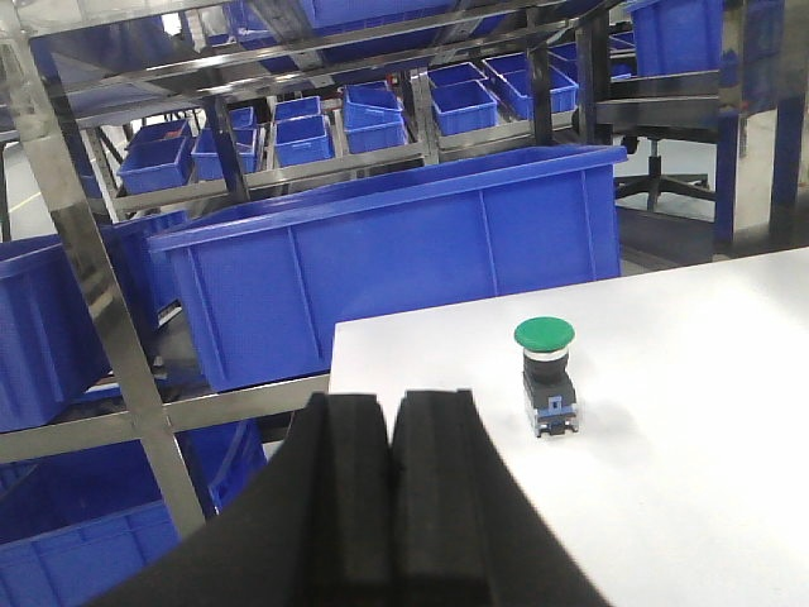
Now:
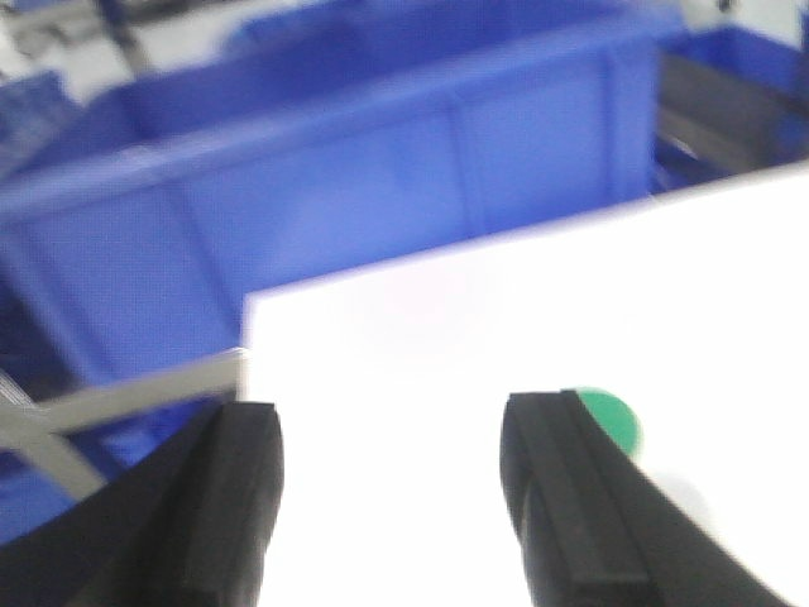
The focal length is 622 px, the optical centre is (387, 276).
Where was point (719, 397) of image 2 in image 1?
[651, 358]
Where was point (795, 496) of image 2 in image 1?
[691, 399]
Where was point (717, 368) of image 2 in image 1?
[652, 346]
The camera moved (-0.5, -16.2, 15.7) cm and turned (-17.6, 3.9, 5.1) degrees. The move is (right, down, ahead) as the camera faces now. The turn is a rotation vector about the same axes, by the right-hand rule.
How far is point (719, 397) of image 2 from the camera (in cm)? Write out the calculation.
Match in image 1: (651, 358)
Lens distortion: small
With the camera's turn undone = (651, 358) rotated by (17.6, -3.9, -5.1) degrees = (603, 144)
Disparity in y = 144 - 397 = -253 px
Pixels from centre = 144 - 276 = -132 px
Depth = (focal length · move down - pixels from centre · move ahead) / disparity = (622 · (-16.2) - (-132) · 15.7) / (-253) = (-10076.4 - (-2072.4)) / (-253) = -8004 / (-253) = 31.6 cm
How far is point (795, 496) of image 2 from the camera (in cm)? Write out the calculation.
Match in image 1: (691, 399)
Lens distortion: small
With the camera's turn undone = (691, 399) rotated by (17.6, -3.9, -5.1) degrees = (639, 181)
Disparity in y = 181 - 496 = -315 px
Pixels from centre = 181 - 276 = -95 px
Depth = (focal length · move down - pixels from centre · move ahead) / disparity = (622 · (-16.2) - (-95) · 15.7) / (-315) = (-10076.4 - (-1491.5)) / (-315) = -8584.9 / (-315) = 27.3 cm
